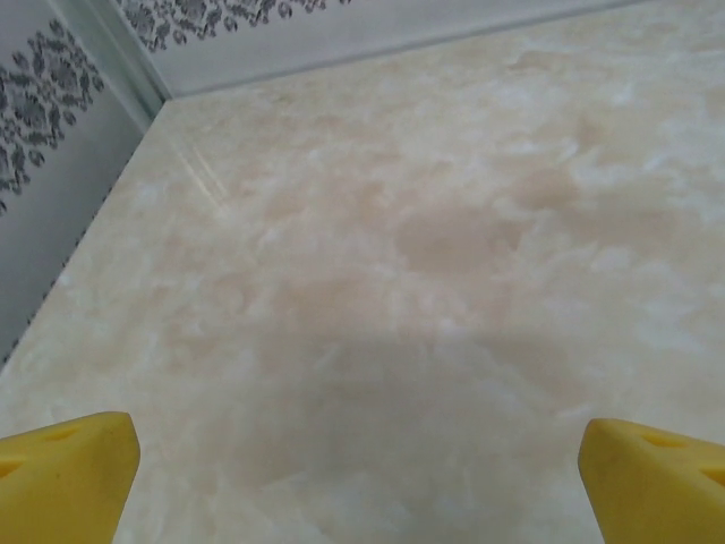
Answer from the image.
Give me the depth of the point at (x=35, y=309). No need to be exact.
Its depth is about 35 cm.
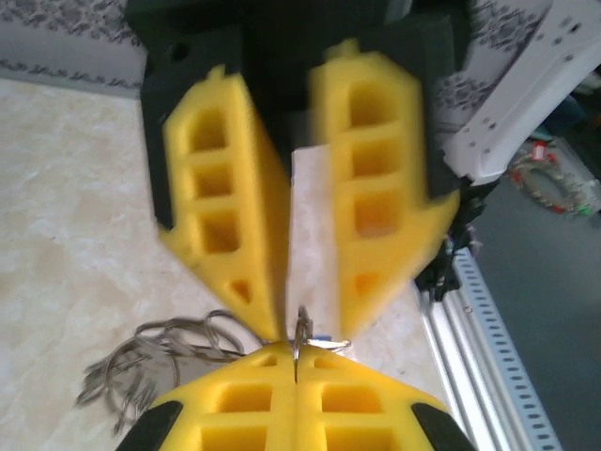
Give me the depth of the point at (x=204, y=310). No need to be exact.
Its depth is about 41 cm.
